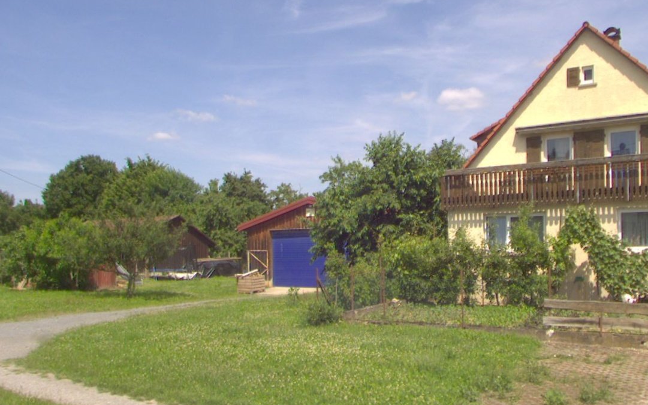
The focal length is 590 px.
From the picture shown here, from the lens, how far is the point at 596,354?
10.8m

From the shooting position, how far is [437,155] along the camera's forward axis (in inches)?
1111

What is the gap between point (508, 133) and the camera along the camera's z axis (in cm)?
2190

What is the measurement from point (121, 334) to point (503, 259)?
11517 millimetres

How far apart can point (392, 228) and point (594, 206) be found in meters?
8.04

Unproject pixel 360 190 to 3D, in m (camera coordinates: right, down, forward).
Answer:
(1.73, -0.52, 27.60)

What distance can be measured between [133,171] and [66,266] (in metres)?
37.7

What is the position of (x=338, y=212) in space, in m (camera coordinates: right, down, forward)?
(0.64, 0.43, 25.80)

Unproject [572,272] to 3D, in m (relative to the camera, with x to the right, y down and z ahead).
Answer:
(7.97, 2.17, 18.56)

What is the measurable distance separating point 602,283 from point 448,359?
9.64 m

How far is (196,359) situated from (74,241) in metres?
17.1

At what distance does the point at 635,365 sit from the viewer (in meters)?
9.82

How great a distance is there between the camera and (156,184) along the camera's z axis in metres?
58.9

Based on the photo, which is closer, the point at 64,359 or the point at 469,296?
the point at 64,359

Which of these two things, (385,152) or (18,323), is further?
(385,152)

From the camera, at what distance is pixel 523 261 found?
58.4ft

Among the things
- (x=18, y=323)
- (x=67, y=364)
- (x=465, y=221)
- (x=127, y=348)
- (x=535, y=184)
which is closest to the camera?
(x=67, y=364)

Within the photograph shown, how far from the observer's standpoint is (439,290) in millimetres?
19182

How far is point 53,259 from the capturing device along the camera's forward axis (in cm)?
2755

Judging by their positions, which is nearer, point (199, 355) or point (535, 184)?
point (199, 355)

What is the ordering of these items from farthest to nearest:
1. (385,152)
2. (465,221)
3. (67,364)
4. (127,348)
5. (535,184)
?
(385,152) > (465,221) > (535,184) > (127,348) > (67,364)

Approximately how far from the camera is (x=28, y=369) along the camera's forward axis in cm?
967

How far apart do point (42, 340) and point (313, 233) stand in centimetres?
1527
